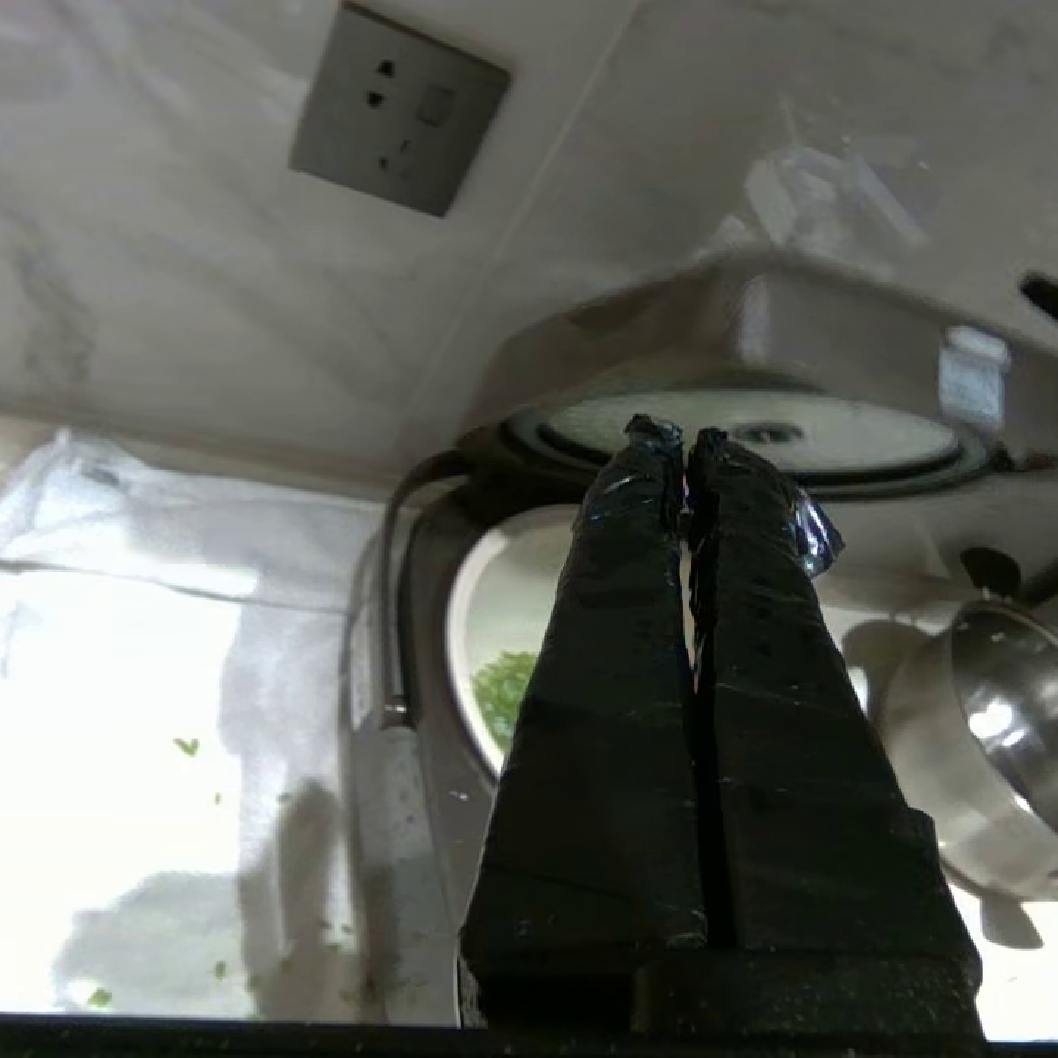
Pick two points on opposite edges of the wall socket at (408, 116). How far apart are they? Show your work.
True size ≈ 9.2 cm
Edges: (313, 83), (481, 142)
Apparent size = √((481 − 313)² + (142 − 83)²) = 178 px
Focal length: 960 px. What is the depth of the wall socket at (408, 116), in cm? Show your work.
Depth = focal length × true size / apparent size = 960 × 9.2 / 178 = 49.6 cm
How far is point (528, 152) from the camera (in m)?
0.544
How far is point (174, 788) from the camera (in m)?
0.541
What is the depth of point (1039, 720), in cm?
89.3
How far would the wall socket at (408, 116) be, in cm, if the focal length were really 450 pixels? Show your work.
Depth = focal length × true size / apparent size = 450 × 9.2 / 178 = 23.3 cm
